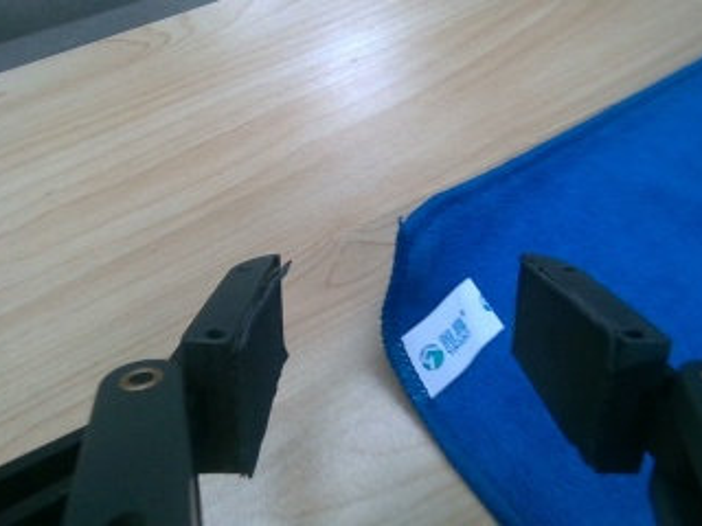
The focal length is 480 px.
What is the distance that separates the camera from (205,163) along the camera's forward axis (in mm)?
198

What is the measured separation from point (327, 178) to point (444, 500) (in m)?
0.124

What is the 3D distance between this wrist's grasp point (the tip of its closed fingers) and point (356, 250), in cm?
6.5

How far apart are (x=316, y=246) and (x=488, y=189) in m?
0.072

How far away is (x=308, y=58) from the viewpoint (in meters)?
0.238

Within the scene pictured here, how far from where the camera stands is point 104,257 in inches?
6.80

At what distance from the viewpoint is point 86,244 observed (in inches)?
6.91

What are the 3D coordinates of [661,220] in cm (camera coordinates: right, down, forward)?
(12.1, -1.7, 18.4)

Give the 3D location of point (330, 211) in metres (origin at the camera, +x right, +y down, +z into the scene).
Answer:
(-0.008, -0.020, 0.186)

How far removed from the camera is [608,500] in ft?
0.434

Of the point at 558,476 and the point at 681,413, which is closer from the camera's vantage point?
the point at 681,413

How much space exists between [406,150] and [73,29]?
1363 mm

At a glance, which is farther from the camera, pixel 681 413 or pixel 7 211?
pixel 7 211

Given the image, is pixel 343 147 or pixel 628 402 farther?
pixel 343 147

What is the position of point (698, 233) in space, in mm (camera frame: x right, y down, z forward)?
(133, -11, 181)

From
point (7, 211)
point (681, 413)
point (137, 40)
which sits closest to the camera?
point (681, 413)

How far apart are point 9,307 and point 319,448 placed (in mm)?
116

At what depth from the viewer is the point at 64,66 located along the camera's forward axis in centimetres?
23.0

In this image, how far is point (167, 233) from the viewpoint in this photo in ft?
0.586

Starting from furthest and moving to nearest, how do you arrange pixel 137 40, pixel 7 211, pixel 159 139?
pixel 137 40 > pixel 159 139 > pixel 7 211

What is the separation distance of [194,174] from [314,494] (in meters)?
0.131

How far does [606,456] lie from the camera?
7.6cm

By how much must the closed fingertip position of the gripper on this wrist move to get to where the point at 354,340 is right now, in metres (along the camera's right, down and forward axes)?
(-0.008, 0.018, 0.044)

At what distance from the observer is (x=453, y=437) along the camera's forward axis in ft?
0.461

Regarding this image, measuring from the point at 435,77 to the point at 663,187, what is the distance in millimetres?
112

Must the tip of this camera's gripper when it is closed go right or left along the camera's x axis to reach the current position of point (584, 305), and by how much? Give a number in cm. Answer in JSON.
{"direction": "right", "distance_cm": 3.1}

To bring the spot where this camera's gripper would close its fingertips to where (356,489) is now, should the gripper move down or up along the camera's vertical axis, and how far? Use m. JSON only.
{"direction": "down", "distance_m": 0.057}
